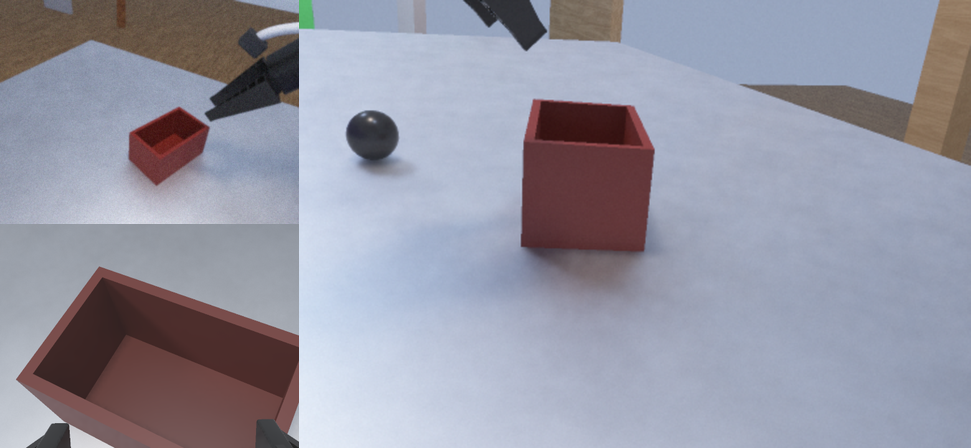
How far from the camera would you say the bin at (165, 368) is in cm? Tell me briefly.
The camera is 26.2 centimeters from the bin at (165, 368).
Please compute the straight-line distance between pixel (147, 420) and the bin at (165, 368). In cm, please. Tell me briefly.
Close to 3.9 centimeters.
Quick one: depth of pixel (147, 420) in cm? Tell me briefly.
24.5 centimeters, roughly.
